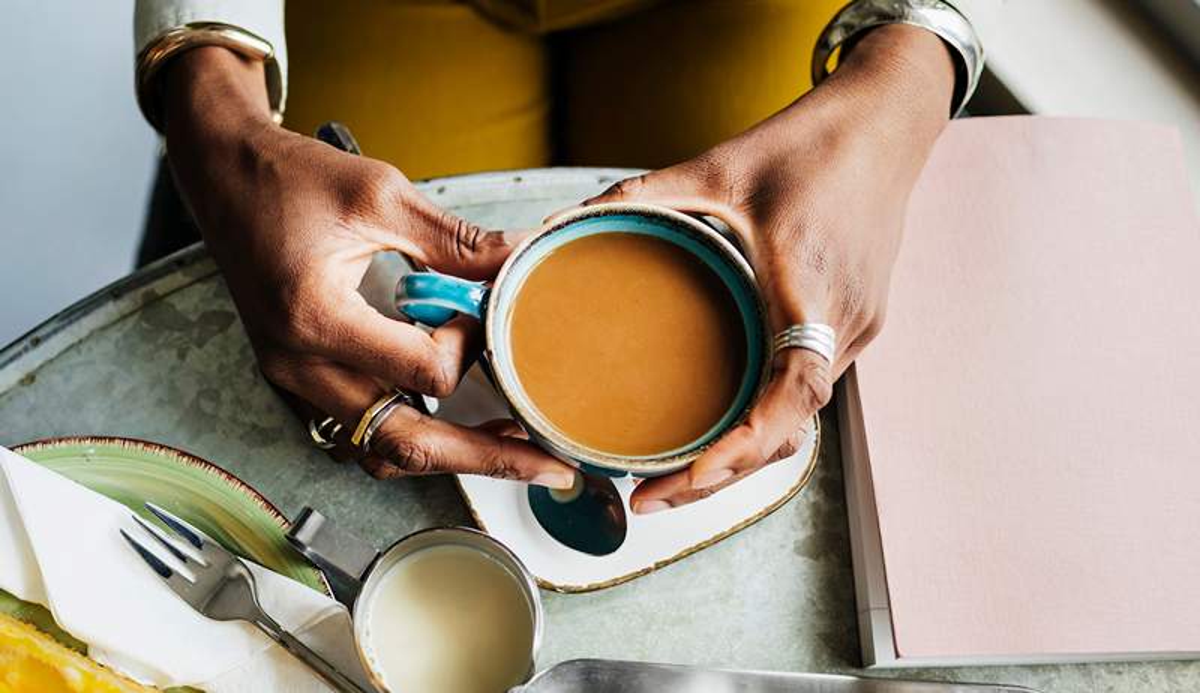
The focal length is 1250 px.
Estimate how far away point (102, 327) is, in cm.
52.7
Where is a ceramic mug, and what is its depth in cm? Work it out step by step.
Position in the image: (519, 266)
Endpoints: (396, 302), (768, 335)
Size in pixels = √((768 − 396)² + (335 − 302)²) = 373 px
Physical size ≈ 12.7 cm
Depth = focal length × physical size ÷ size in pixels = 1250 × 12.7 ÷ 373 = 42.6 cm
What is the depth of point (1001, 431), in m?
0.50
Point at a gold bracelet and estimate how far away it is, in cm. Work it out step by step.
Position in the image: (197, 41)
Endpoints: (137, 66), (273, 56)
Size in pixels = √((273 − 137)² + (66 − 56)²) = 136 px
Physical size ≈ 5.7 cm
Depth = focal length × physical size ÷ size in pixels = 1250 × 5.7 ÷ 136 = 52.4 cm
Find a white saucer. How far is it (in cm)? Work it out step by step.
Position in the image: (642, 530)
Endpoints: (465, 500), (801, 488)
Size in pixels = √((801 − 465)² + (500 − 488)²) = 336 px
Physical size ≈ 13.3 cm
Depth = focal length × physical size ÷ size in pixels = 1250 × 13.3 ÷ 336 = 49.5 cm
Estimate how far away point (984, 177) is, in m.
0.55
